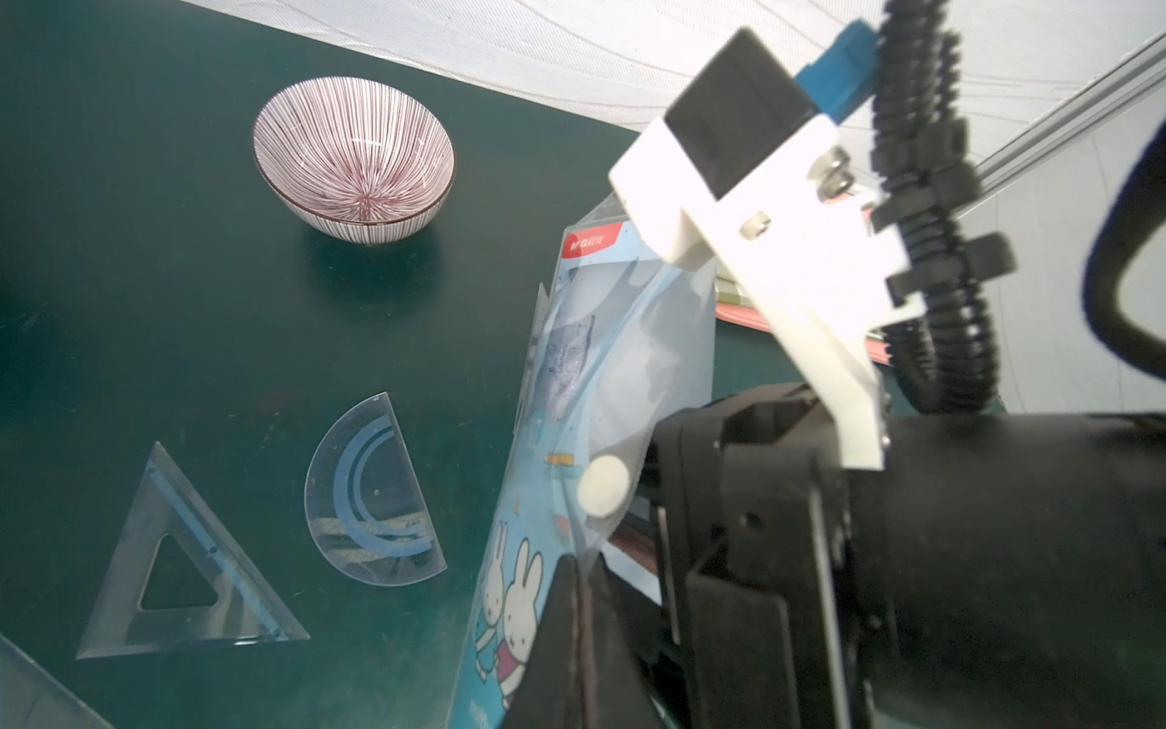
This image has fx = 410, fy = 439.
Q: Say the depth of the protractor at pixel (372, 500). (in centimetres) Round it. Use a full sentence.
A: Looking through the camera, the protractor at pixel (372, 500) is about 23 cm away.
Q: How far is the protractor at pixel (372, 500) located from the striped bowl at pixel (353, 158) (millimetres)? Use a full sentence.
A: As the crow flies, the protractor at pixel (372, 500) to the striped bowl at pixel (353, 158) is 221 mm.
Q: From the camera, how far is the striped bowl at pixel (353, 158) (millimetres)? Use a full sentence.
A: The striped bowl at pixel (353, 158) sits 291 mm from the camera.
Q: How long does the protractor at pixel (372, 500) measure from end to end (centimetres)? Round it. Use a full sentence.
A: The true length of the protractor at pixel (372, 500), not its pixel size, is 9 cm.
